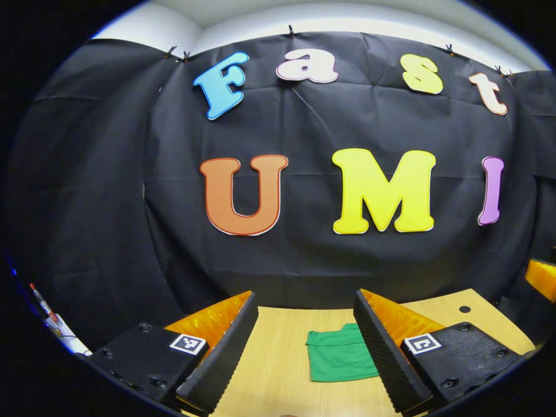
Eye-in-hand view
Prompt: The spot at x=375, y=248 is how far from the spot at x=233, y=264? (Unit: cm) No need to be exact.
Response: 48cm.

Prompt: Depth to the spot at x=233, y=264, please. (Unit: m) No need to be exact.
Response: 0.67m.

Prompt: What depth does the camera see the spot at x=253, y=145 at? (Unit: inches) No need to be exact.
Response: 25in.

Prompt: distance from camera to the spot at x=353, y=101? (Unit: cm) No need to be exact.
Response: 54cm.

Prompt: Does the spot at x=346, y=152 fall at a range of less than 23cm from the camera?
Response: No.

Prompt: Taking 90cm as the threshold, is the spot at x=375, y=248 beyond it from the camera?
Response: No.

